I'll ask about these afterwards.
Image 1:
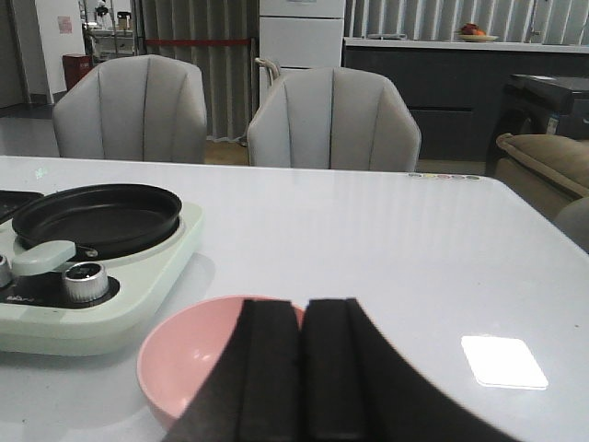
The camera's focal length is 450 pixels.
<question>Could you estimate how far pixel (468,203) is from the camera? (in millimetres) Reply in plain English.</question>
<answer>Judging by eye, pixel (468,203) is 777 mm from the camera.</answer>
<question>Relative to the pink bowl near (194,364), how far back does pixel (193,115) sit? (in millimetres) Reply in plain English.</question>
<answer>The depth of pixel (193,115) exceeds that of the pink bowl near (194,364) by 997 mm.</answer>
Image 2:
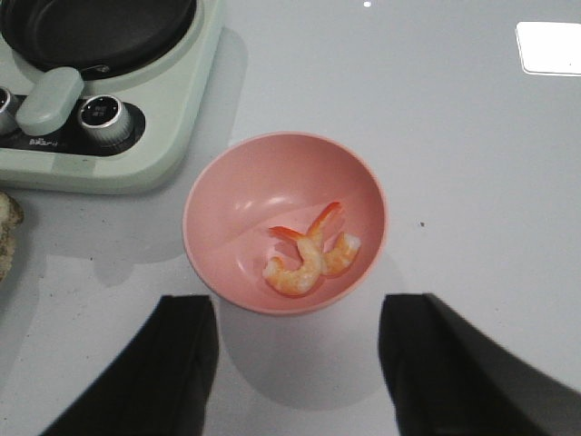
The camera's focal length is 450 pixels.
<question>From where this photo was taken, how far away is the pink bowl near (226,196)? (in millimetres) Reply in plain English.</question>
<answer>The pink bowl near (226,196) appears at a camera distance of 330 mm.</answer>
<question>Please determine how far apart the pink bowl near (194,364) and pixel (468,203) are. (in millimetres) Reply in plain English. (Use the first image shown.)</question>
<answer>Between the pink bowl near (194,364) and pixel (468,203), the distance is 583 mm.</answer>
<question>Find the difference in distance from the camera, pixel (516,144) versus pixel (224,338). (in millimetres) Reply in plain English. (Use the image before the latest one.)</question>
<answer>The extra depth of pixel (516,144) over pixel (224,338) is 1222 mm.</answer>
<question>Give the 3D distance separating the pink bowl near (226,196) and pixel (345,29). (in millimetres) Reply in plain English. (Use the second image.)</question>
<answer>The distance separating the pink bowl near (226,196) and pixel (345,29) is roughly 244 mm.</answer>
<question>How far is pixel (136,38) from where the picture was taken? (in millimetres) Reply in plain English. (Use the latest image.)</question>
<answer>The z-distance from the camera to pixel (136,38) is 381 mm.</answer>
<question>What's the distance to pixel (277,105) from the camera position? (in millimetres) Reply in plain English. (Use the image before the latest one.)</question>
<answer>The range from the camera to pixel (277,105) is 1291 mm.</answer>
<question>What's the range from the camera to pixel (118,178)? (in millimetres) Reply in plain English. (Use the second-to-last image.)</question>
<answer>Measured from the camera, pixel (118,178) is 837 mm away.</answer>
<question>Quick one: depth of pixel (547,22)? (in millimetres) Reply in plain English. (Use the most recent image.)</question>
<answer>Pixel (547,22) lies at roughly 455 mm from the camera.</answer>
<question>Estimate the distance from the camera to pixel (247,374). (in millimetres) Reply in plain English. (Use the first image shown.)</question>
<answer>From where the picture was taken, pixel (247,374) is about 82 mm away.</answer>
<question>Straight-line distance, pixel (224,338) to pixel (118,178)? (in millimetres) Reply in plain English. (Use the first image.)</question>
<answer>In the real scene, pixel (224,338) and pixel (118,178) are separated by 562 mm, point to point.</answer>
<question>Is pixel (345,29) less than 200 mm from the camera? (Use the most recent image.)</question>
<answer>No</answer>
